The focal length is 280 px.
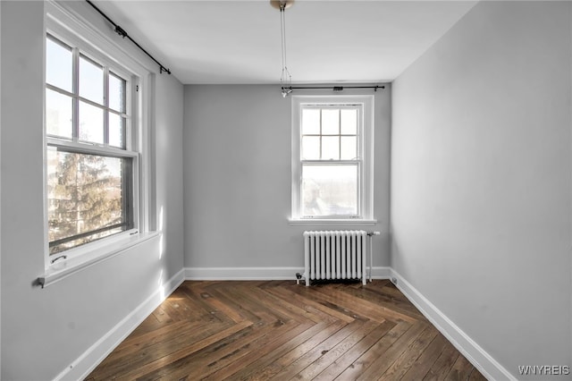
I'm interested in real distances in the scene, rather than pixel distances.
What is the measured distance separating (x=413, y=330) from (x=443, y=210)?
3.54ft

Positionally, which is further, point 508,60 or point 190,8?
point 190,8

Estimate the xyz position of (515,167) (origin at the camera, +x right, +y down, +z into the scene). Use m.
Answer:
(1.36, -0.14, 1.67)

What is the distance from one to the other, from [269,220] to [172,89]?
1977 millimetres

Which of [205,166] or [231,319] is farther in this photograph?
[205,166]

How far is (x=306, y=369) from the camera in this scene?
1952 millimetres

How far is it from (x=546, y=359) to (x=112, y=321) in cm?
286

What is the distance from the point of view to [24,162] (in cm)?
150

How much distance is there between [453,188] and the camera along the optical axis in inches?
89.9

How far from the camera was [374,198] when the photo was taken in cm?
370

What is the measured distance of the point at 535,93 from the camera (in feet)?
5.04

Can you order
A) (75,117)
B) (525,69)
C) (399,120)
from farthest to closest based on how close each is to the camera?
(399,120) → (75,117) → (525,69)

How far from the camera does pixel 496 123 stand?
5.94 ft

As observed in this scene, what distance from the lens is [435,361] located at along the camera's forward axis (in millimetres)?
2043

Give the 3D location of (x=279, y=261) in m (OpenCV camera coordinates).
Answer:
(-0.09, 0.94, 3.71)

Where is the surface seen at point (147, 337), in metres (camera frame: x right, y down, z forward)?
(-1.16, 1.23, 2.35)

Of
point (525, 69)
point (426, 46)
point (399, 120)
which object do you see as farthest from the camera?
point (399, 120)

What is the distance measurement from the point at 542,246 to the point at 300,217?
2.54 metres

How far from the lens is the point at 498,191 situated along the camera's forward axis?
1800 millimetres

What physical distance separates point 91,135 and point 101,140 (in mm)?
127

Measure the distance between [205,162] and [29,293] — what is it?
7.70 feet

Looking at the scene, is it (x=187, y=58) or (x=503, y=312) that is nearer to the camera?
(x=503, y=312)

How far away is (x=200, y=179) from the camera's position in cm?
367
